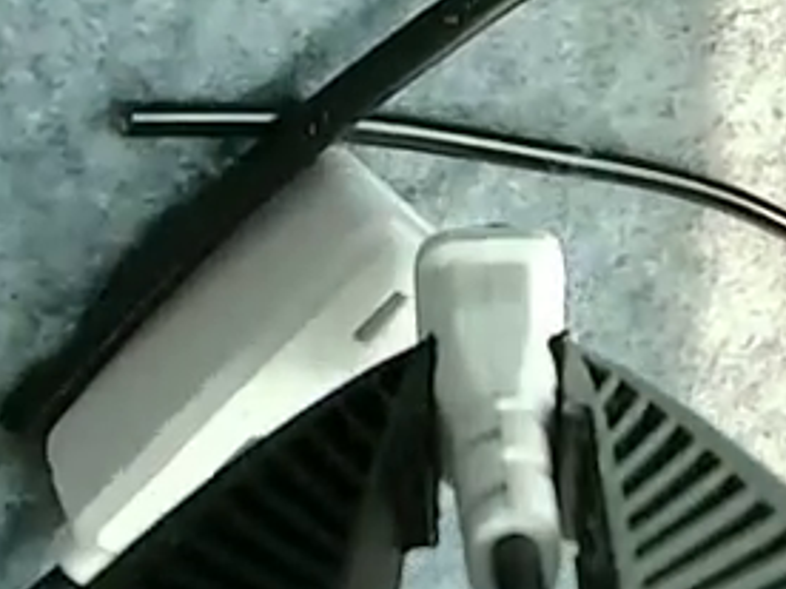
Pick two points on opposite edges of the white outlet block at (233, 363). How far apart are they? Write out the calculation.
True size: about 5.0 cm
Endpoints: (64, 509), (412, 211)
Size in the image = sqrt((412 - 64)^2 + (509 - 211)^2) = 458 px
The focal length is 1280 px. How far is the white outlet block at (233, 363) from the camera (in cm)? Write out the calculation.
Distance = focal length * true size / size in the image = 1280 * 5.0 / 458 = 14.0 cm
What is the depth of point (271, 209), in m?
0.147
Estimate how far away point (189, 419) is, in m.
0.139
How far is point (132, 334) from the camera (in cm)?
14.7
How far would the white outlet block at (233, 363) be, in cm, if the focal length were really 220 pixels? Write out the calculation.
Distance = focal length * true size / size in the image = 220 * 5.0 / 458 = 2.4 cm
